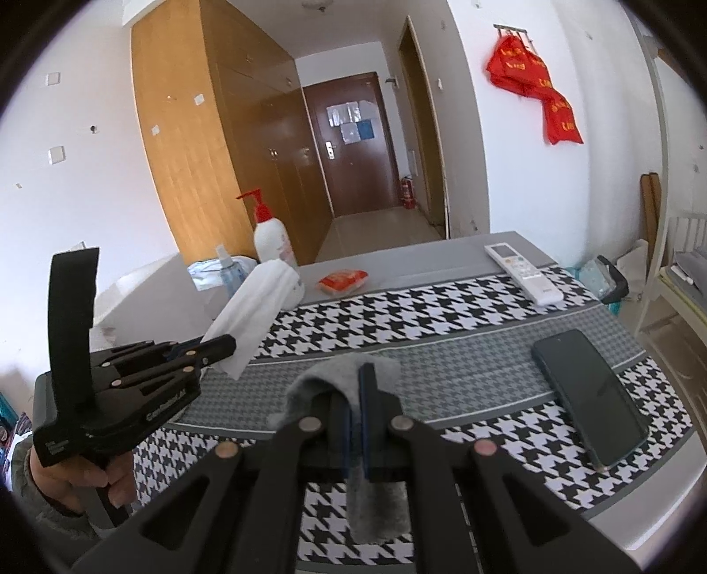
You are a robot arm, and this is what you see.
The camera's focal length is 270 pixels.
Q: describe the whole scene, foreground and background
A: Two black grippers are working over a table, and a person's hand is holding the left one. Various small items sit on the tabletop around them. Behind it are tall wooden cabinets, a brown door with papers stuck on it, and red bags hanging on a white wall.
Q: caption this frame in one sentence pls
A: A black gripper holds a grey cloth over a patterned tabletop in a room, with a second hand-held gripper holding a white cloth or tissue on the left.
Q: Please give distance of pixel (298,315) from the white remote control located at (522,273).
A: about 342 millimetres
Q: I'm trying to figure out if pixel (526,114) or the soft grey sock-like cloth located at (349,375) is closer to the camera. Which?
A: the soft grey sock-like cloth located at (349,375)
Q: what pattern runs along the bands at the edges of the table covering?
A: It's a black and white houndstooth-style check.
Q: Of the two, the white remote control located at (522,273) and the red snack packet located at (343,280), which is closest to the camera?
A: the white remote control
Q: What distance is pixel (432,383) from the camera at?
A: about 251 millimetres
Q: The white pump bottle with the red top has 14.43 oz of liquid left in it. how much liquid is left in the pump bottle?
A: 14.43 oz
